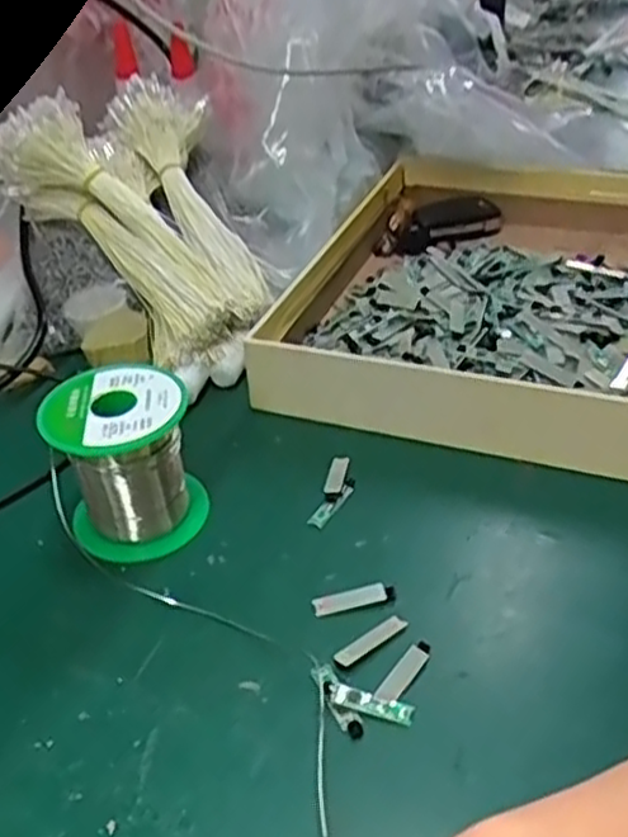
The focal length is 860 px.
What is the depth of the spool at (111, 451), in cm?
41.9
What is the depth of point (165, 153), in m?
0.53
